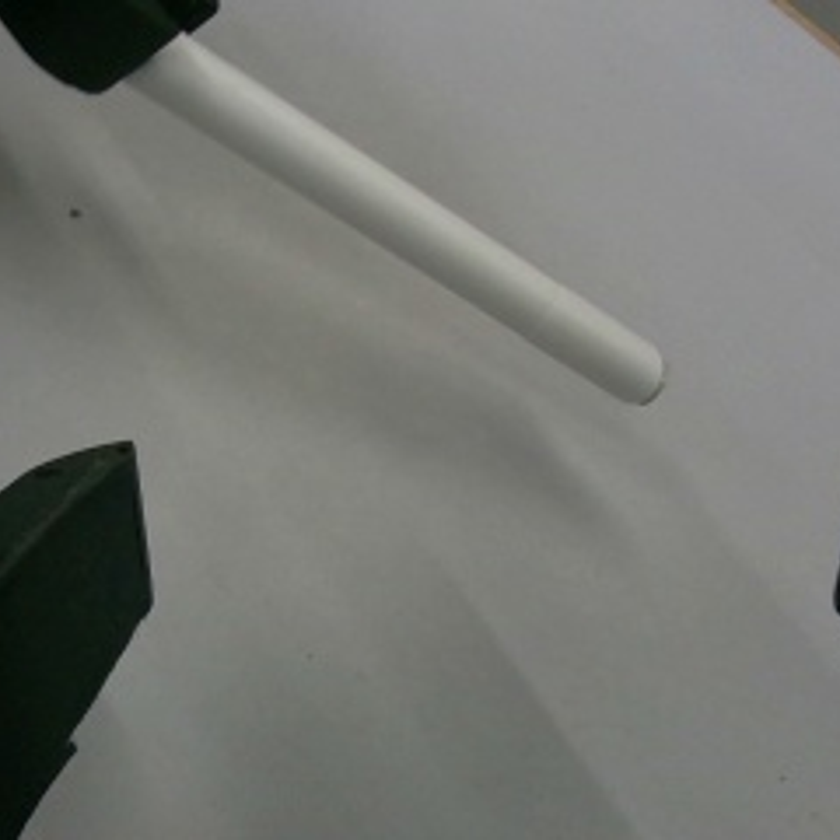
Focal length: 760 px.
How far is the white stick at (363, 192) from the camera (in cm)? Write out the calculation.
True size ≈ 10.9 cm
Endpoints: (154, 58), (661, 383)
Apparent size = √((661 - 154)² + (383 - 58)²) = 602 px
Depth = focal length × true size / apparent size = 760 × 10.9 / 602 = 13.8 cm
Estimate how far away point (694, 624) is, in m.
0.157
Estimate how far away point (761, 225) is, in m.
0.262
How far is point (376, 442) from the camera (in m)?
0.158
